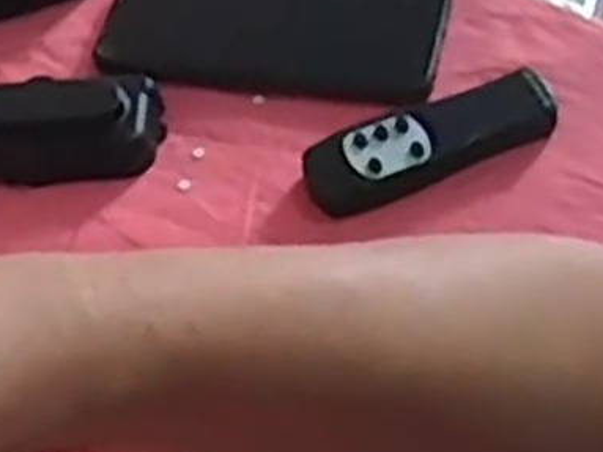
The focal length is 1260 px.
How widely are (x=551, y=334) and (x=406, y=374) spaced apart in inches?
2.25

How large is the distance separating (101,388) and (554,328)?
15.1cm

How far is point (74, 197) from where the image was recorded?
1.878 feet

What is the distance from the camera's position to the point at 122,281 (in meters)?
0.271

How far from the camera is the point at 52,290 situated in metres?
0.261

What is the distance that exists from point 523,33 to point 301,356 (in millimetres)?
346

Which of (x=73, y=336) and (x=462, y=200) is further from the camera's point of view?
(x=462, y=200)

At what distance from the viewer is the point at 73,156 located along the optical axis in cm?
57.7

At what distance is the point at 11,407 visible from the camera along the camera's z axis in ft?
0.805

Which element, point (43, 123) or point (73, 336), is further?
point (43, 123)

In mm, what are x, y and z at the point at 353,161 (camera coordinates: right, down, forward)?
(23, -28, 554)

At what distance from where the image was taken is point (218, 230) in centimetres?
55.4

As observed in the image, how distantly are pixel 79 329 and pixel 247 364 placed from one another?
4.6 centimetres

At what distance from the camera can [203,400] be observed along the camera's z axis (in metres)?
0.290

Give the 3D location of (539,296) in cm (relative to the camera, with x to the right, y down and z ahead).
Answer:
(6.8, 2.0, 36.0)

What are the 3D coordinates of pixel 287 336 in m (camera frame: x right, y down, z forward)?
(-0.003, 0.026, 0.295)

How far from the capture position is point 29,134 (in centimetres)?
57.8

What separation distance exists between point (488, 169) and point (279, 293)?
0.879 ft

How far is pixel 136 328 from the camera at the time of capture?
26.6 cm

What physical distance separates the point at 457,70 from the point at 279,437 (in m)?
0.313
